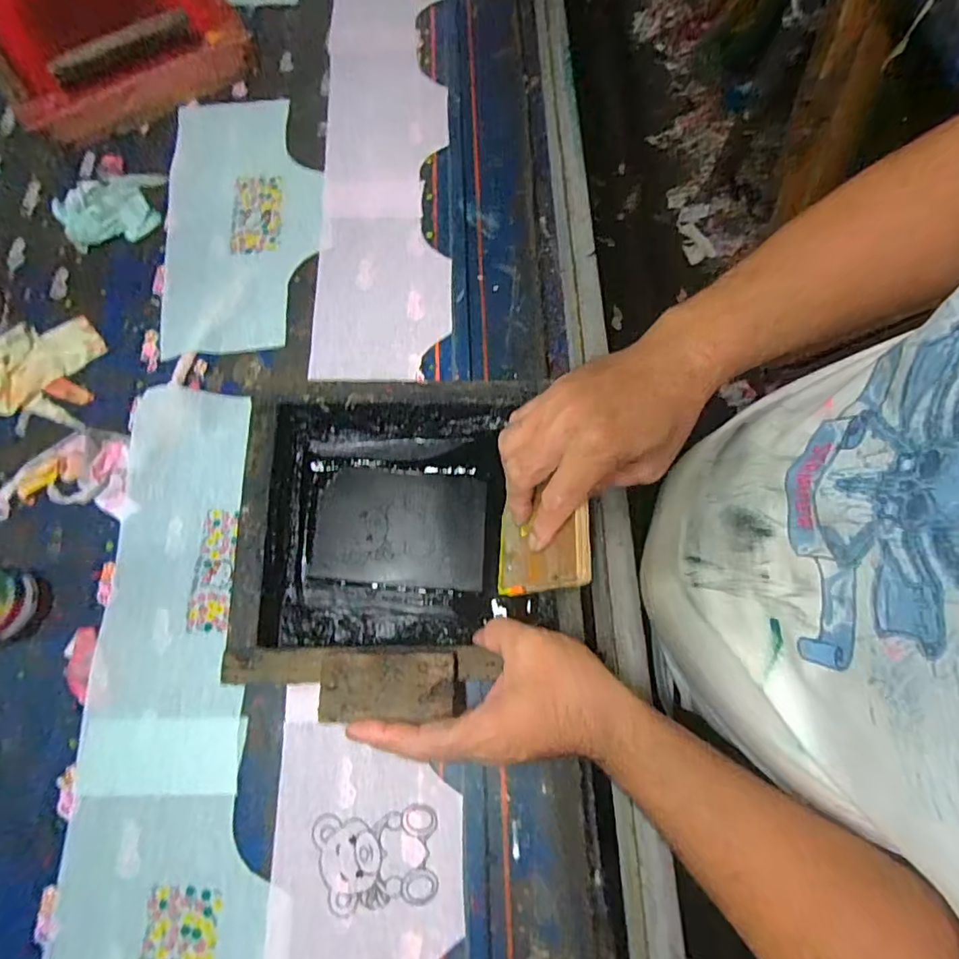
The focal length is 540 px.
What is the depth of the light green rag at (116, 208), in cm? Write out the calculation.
Endpoints: (51, 207), (166, 183)
Actual span ≈ 12.1 cm
Span in the image = √((166 - 51)² + (207 - 183)²) = 117 px
Distance = focal length · actual span / span in the image = 540 · 12.1 / 117 = 55.8 cm
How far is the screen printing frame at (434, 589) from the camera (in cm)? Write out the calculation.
Endpoints: (228, 614), (582, 614)
Actual span ≈ 28.2 cm
Span in the image = 582 - 228 = 354 px
Distance = focal length · actual span / span in the image = 540 · 28.2 / 354 = 43.0 cm
